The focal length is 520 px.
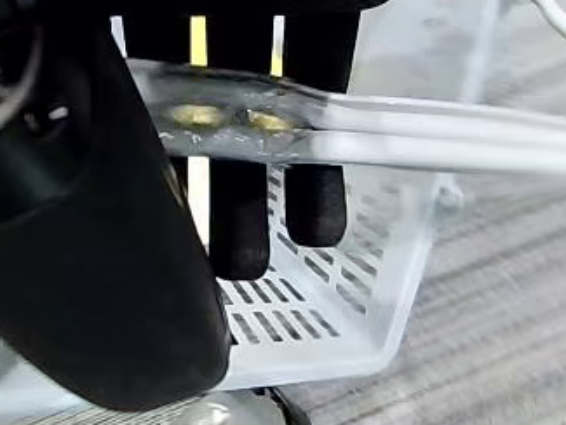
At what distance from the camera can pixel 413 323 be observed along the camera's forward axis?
621 mm

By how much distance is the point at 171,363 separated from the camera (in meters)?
0.084

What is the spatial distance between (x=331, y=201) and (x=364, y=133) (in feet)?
0.076

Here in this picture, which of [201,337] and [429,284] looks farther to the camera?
[429,284]

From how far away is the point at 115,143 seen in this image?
60 millimetres

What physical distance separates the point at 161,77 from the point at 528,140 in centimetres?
8.9

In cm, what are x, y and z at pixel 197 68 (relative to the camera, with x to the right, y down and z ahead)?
(-1.8, -3.0, 10.6)

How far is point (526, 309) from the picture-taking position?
0.638m

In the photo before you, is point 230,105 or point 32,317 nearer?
point 32,317

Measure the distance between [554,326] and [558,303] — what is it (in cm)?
2.5

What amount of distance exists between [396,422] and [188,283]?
0.575 m

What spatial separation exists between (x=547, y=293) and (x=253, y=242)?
60.1 centimetres

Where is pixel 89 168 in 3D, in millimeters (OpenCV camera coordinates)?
(-22, -5, 57)

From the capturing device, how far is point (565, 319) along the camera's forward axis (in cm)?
64.1

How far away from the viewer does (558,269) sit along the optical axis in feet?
2.138

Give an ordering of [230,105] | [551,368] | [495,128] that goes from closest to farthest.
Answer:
1. [230,105]
2. [495,128]
3. [551,368]

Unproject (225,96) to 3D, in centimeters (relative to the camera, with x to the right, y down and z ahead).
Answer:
(-1.2, -2.4, 10.5)

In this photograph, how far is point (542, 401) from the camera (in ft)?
2.035

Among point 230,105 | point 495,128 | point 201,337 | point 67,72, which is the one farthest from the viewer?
point 495,128

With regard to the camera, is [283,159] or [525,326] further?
[525,326]

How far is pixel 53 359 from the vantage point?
0.073m

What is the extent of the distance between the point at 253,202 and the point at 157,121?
0.031 meters

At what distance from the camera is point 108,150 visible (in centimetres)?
5.9
